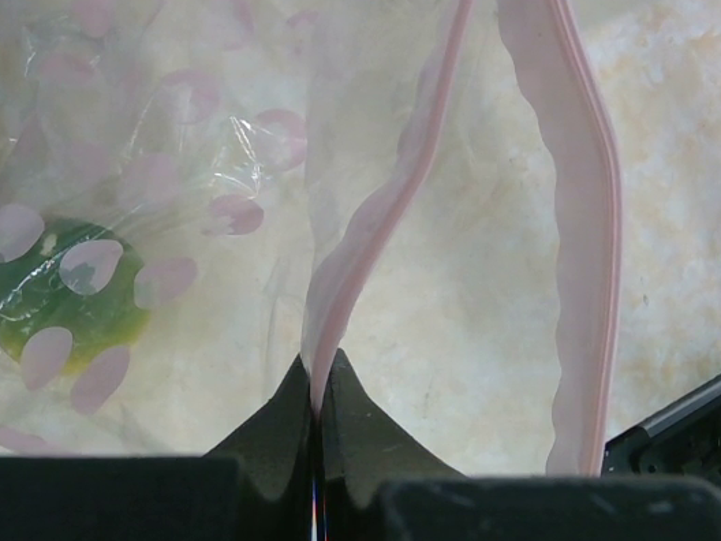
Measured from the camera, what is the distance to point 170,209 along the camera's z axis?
339 mm

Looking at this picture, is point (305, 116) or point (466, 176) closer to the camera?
point (305, 116)

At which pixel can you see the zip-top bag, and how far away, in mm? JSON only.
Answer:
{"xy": [145, 204], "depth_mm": 334}

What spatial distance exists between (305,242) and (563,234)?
0.720 ft

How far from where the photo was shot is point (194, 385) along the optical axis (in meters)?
0.341

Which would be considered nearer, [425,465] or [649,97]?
[425,465]

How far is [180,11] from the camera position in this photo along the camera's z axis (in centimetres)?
34.3

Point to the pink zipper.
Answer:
(391, 204)

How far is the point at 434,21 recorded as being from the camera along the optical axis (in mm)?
394

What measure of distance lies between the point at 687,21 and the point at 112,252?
468 mm

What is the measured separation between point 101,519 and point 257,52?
0.364 meters

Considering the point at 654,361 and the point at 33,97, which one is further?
the point at 654,361

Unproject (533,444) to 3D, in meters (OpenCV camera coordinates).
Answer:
(0.123, 0.124, 0.425)

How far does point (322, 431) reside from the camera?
94 mm

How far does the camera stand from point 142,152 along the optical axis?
1.095 ft

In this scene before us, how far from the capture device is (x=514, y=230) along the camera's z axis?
0.423 meters

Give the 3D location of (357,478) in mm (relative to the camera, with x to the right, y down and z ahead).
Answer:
(0, 26, 73)

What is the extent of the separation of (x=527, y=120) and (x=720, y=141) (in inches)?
7.25

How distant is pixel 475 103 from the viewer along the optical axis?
414 millimetres
